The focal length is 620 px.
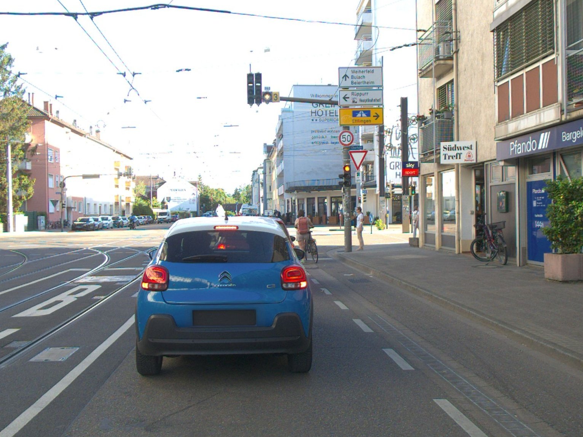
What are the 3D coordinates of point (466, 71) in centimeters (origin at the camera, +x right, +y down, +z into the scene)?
(524, -421, 1840)

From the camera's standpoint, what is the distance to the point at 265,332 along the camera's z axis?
18.0 ft

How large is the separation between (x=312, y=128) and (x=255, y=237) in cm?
6926

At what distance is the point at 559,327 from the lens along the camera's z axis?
7.49 metres

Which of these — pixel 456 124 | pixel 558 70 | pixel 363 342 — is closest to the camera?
pixel 363 342

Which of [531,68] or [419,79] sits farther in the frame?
[419,79]

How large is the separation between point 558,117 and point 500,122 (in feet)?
9.05

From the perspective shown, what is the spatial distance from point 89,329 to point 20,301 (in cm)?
360

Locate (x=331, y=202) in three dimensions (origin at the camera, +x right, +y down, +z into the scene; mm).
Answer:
(4638, -1739, 70609)

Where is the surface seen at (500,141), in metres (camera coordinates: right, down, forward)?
(5.44, -1.91, 15.97)

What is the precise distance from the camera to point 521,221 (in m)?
14.8

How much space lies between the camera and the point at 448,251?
2017cm

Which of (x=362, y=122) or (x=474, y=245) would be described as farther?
(x=362, y=122)

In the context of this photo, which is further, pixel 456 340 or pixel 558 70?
pixel 558 70

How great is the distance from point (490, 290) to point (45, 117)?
66.4 metres

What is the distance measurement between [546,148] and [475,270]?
306 cm

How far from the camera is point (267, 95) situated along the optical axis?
2300 centimetres

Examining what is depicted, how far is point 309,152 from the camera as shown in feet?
243

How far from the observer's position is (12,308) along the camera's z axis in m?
10.4

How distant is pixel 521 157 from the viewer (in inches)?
580

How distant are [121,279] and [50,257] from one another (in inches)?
368

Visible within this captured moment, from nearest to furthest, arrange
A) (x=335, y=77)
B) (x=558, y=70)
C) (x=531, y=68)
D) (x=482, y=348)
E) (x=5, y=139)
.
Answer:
(x=482, y=348), (x=558, y=70), (x=531, y=68), (x=335, y=77), (x=5, y=139)

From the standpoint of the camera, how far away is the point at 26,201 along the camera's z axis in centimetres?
6844
